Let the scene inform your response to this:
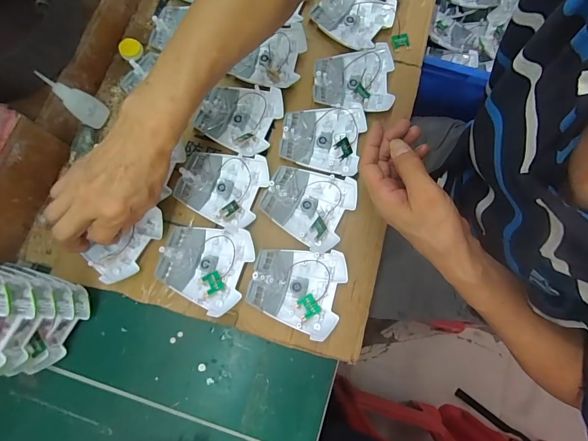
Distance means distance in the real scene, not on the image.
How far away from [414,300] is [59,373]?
0.510m

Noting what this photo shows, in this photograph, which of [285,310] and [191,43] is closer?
[191,43]

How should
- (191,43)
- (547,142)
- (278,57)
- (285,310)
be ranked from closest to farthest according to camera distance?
(547,142) < (191,43) < (285,310) < (278,57)

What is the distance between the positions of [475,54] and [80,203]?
0.717 metres

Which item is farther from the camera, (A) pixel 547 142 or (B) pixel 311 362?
(B) pixel 311 362

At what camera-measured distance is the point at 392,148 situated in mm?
317

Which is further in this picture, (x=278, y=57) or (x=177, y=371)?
(x=278, y=57)

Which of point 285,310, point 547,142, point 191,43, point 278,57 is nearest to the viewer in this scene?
point 547,142

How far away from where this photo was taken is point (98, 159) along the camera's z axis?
0.315 meters

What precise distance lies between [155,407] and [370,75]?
1.647 feet

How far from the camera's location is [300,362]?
38.7 centimetres

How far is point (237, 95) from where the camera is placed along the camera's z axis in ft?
1.464

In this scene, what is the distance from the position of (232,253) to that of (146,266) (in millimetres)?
109

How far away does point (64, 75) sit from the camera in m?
0.412

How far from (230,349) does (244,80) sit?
0.355 m

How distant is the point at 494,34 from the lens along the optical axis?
2.067 feet

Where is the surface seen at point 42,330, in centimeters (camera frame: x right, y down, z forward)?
(-27.7, 12.1, 35.8)

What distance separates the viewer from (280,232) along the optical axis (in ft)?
1.349

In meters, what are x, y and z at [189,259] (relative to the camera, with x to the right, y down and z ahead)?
(-0.128, 0.047, 0.399)

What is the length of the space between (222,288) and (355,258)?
0.549ft

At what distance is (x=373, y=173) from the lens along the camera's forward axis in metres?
0.328

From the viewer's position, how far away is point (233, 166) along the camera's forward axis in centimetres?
42.5

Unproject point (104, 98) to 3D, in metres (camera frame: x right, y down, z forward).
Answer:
(-0.272, -0.175, 0.467)
